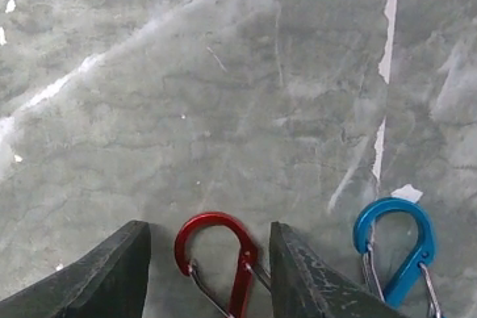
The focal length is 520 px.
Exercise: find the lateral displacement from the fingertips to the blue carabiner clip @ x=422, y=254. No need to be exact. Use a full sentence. Compared with the fingertips, the blue carabiner clip @ x=422, y=254 sits off to the side by 54 mm to the right.
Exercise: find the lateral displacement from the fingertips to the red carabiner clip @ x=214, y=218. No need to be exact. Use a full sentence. Compared with the fingertips, the red carabiner clip @ x=214, y=218 sits off to the side by 6 mm to the left.
